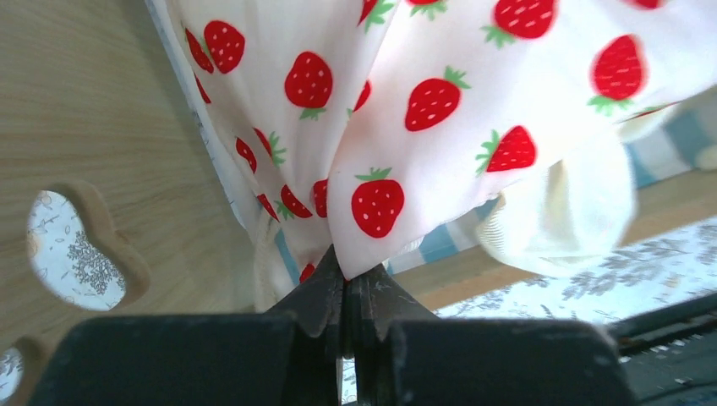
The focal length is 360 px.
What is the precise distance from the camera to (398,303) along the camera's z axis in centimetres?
8.4

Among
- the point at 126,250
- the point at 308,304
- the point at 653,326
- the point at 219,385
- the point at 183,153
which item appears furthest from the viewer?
the point at 653,326

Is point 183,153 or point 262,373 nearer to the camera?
point 262,373

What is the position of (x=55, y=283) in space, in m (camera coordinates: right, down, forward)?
(-0.094, 0.024, 0.110)

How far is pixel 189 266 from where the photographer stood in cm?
18.1

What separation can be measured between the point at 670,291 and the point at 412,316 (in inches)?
13.77

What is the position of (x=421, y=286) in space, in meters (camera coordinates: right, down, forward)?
(0.032, 0.042, 0.192)

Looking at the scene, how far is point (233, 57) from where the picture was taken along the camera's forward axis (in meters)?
0.12

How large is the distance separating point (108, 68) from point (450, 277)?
196 mm

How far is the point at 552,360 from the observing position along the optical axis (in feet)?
0.10

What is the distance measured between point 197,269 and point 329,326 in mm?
142

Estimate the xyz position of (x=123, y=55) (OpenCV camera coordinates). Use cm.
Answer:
(-12.2, -7.8, 18.5)

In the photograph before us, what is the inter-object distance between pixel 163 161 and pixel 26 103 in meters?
0.07

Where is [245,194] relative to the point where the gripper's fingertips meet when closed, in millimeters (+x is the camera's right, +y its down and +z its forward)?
(-76, -27, 98)

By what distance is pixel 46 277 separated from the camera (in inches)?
4.24

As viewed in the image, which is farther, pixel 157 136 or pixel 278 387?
pixel 157 136

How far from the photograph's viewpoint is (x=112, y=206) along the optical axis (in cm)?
14.3

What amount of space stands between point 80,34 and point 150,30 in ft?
0.23

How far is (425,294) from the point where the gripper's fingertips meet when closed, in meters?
0.06

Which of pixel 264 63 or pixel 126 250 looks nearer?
pixel 264 63

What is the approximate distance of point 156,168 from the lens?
18.2 centimetres

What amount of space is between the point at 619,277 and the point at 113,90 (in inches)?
15.11

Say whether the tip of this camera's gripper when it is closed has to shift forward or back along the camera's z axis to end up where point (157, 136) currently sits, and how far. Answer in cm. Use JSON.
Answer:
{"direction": "forward", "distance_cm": 4.2}

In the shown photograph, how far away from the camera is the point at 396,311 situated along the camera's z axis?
79 mm

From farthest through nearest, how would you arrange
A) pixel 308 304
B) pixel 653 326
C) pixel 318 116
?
pixel 653 326 → pixel 318 116 → pixel 308 304

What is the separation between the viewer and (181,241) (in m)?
0.18

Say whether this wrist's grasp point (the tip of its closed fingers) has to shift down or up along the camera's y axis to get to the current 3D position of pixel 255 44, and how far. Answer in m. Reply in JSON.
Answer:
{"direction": "up", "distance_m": 0.071}
